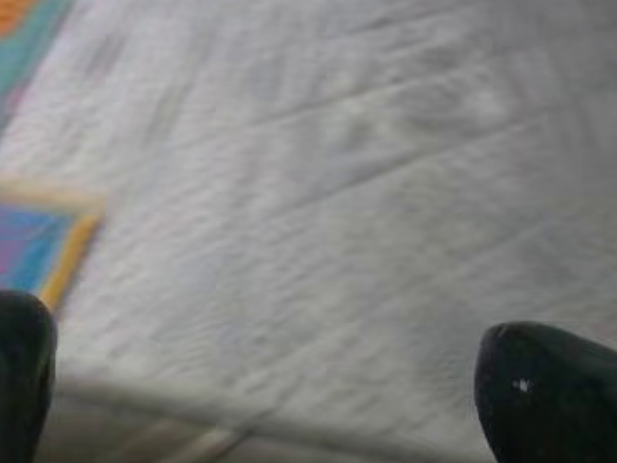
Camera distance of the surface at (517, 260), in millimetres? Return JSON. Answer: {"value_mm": 524}
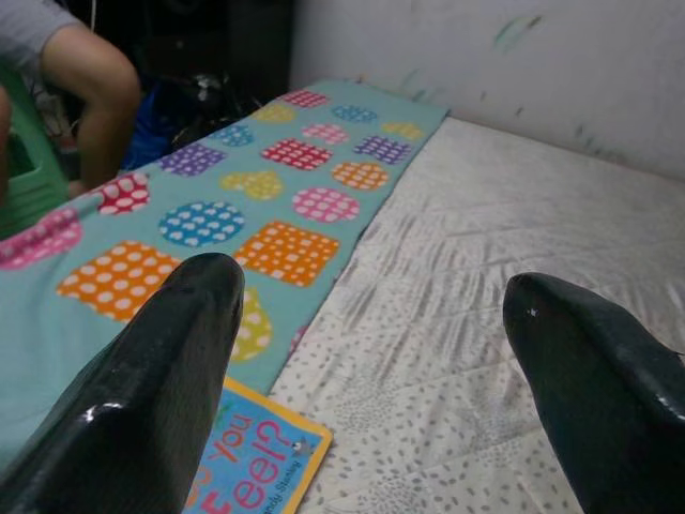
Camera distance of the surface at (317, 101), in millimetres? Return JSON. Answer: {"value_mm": 1284}
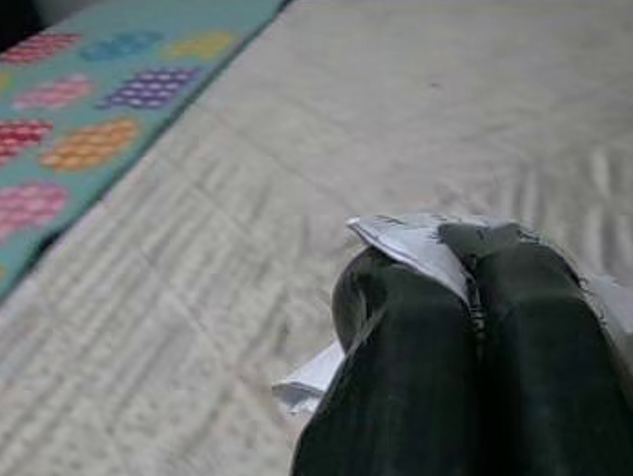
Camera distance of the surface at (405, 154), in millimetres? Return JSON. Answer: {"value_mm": 828}
